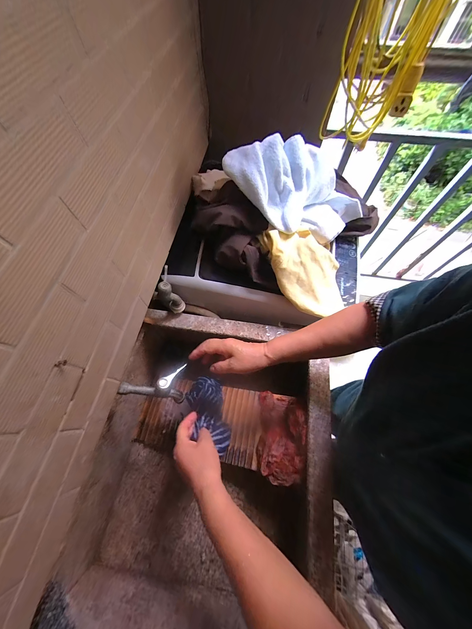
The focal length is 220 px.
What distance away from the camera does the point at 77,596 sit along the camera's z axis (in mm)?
419

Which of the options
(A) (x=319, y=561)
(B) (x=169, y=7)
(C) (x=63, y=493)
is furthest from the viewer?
(B) (x=169, y=7)

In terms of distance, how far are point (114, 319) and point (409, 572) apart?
0.452 m

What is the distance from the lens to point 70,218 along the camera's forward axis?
0.244 m

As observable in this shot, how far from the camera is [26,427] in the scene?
22.5 centimetres

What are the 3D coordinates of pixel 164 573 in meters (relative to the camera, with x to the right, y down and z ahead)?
(-0.172, 0.622, 0.521)

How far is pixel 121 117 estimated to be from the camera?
306 mm

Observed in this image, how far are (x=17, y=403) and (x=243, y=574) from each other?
0.307 meters

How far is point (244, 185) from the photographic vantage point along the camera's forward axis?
0.446 metres

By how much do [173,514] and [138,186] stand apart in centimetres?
78.6

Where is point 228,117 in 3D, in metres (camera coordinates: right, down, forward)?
(-0.028, -0.760, 0.837)

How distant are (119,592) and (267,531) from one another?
0.335 meters

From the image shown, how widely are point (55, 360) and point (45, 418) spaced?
6.6 cm

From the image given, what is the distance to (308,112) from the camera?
68.4 cm

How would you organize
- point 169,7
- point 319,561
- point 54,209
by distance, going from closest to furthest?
1. point 54,209
2. point 319,561
3. point 169,7

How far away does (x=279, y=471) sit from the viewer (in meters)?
0.481

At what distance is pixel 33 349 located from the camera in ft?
0.729

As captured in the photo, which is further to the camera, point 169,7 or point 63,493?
point 169,7

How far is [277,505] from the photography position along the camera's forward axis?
23.53 inches

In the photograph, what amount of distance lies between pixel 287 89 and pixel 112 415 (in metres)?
0.959

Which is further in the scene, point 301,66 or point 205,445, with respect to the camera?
point 301,66

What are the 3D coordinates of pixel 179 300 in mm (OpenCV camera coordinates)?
(-137, -33, 528)
